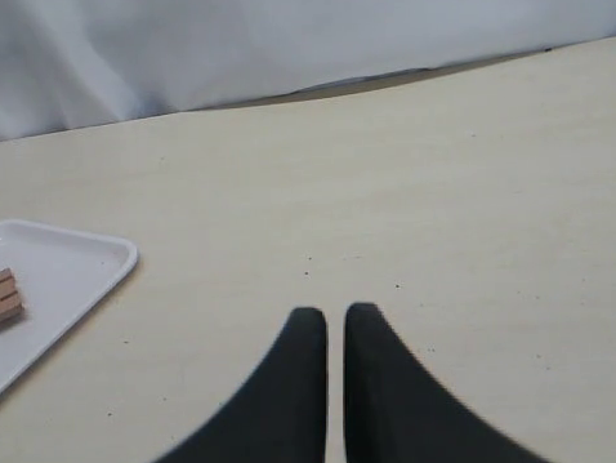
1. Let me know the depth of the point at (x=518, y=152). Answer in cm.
50.5
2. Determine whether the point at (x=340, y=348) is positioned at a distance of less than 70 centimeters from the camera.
Yes.
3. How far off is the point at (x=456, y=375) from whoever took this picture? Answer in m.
0.343
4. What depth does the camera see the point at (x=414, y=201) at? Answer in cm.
48.2
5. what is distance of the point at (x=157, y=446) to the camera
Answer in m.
0.345
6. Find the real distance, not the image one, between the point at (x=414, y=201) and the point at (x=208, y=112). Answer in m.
0.317
